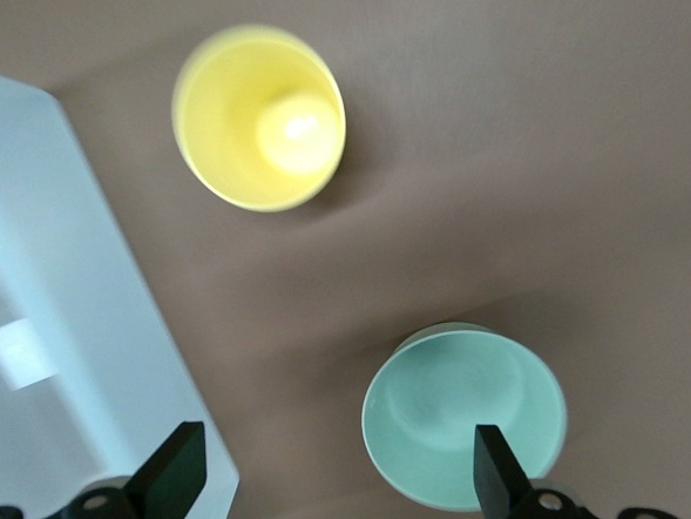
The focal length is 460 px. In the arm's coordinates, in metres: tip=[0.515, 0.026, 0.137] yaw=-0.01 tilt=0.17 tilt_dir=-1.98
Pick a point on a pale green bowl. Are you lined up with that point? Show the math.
Pale green bowl: pixel (461, 413)
Spot straight below the gripper: (370, 298)
Gap right in the image ≈ 0.065 m
Gap up in the image ≈ -0.086 m
Image right, in the arm's axes = (cos(yaw), sin(yaw)) = (cos(-0.01), sin(-0.01)) = (1.000, -0.010)
Image up, in the arm's axes = (-sin(yaw), cos(yaw)) = (0.010, 1.000)
Move = gap right × image right + gap up × image up = 0.065 × (1.000, -0.010) + (-0.086) × (0.010, 1.000) = (0.064, -0.087) m
New position = tip + move = (0.515, 0.026) + (0.064, -0.087) = (0.579, -0.061) m
Distance to move = √(0.064² + (-0.087)²) = 0.108 m
Lined up (within 0.02 m)? 0.108 ≥ 0.02, so no
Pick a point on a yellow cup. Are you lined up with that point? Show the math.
Yellow cup: pixel (259, 119)
Spot straight below the gripper: (370, 298)
Gap right in the image ≈ -0.064 m
Gap up in the image ≈ 0.117 m
Image right, in the arm's axes = (cos(yaw), sin(yaw)) = (cos(-0.01), sin(-0.01)) = (1.000, -0.010)
Image up, in the arm's axes = (-sin(yaw), cos(yaw)) = (0.010, 1.000)
Move = gap right × image right + gap up × image up = -0.064 × (1.000, -0.010) + 0.117 × (0.010, 1.000) = (-0.063, 0.118) m
New position = tip + move = (0.515, 0.026) + (-0.063, 0.118) = (0.452, 0.144) m
Distance to move = √((-0.063)² + 0.118²) = 0.134 m
Lined up (within 0.02 m)? 0.134 ≥ 0.02, so no
